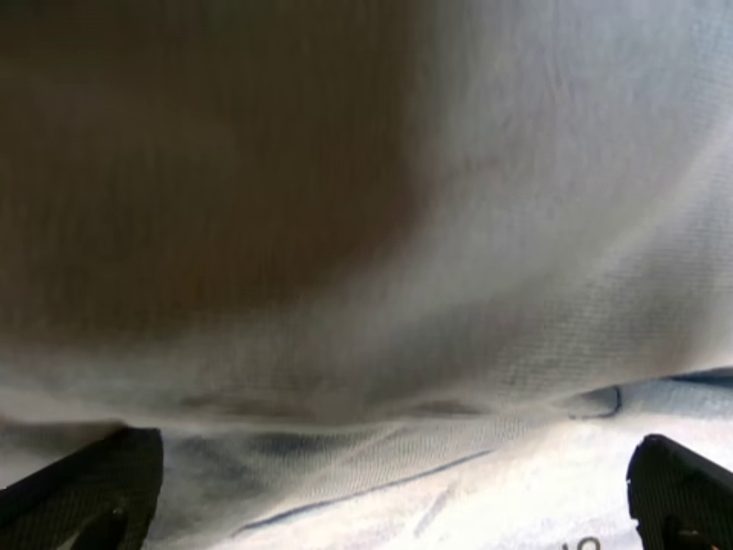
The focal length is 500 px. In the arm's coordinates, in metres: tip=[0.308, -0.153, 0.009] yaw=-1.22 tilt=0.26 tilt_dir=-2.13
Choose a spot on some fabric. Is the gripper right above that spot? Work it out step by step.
Fabric: at (321, 234)
Going straight down, the gripper lands at: (389, 421)
Offset right in the picture: about -0.010 m
Offset up in the picture: about 0.044 m
Picture right, in the arm's axes = (cos(yaw), sin(yaw)) = (cos(-1.22), sin(-1.22)) = (0.344, -0.939)
Picture up, in the arm's axes = (-sin(yaw), cos(yaw)) = (0.939, 0.344)
Move = offset right * picture right + offset up * picture up = -0.010 * (0.344, -0.939) + 0.044 * (0.939, 0.344) = (0.038, 0.025) m
Target = tip + move = (0.308, -0.153) + (0.038, 0.025) = (0.346, -0.128) m
Distance to move = sqrt(0.038^2 + 0.025^2) = 0.045 m
Lined up (within 0.02 m)? 0.045 >= 0.02, so no
